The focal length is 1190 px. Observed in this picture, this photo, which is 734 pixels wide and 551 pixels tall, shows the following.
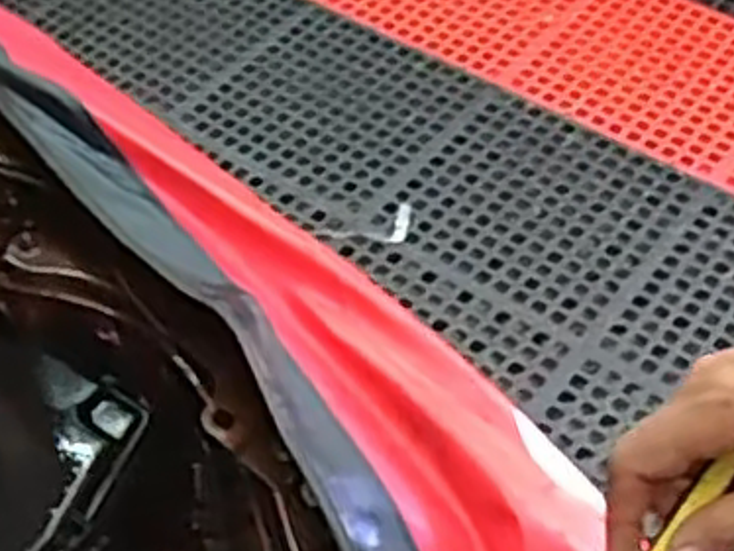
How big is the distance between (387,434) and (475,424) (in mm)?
45

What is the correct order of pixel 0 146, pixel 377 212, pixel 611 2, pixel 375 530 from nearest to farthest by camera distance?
pixel 375 530, pixel 0 146, pixel 377 212, pixel 611 2

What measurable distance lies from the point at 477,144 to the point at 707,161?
0.34 m

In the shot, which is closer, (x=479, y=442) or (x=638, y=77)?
(x=479, y=442)

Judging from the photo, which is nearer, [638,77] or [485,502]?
[485,502]

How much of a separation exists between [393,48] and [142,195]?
4.572 ft

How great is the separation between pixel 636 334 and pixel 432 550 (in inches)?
43.06

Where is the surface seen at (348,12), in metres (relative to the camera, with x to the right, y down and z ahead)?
(-0.032, -0.456, 2.039)

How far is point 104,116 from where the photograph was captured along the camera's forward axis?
664mm

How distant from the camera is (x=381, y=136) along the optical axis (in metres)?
1.86

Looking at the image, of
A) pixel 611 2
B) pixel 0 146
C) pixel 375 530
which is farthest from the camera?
pixel 611 2

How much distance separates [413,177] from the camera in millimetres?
1791

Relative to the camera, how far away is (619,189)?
1.77m

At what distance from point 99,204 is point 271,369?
13.4cm

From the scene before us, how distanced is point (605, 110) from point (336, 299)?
131.4cm

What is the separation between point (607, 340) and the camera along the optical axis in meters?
1.62

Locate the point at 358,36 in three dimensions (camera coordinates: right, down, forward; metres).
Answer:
(-0.015, -0.407, 2.000)

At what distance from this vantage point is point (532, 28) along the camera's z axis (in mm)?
1982

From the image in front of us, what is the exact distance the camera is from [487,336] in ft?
5.36

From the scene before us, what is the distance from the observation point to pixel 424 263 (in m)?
1.71

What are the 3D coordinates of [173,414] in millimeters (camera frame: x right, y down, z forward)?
(-120, 86, 735)

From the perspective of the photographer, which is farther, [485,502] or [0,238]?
[0,238]

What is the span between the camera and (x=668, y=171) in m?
1.78
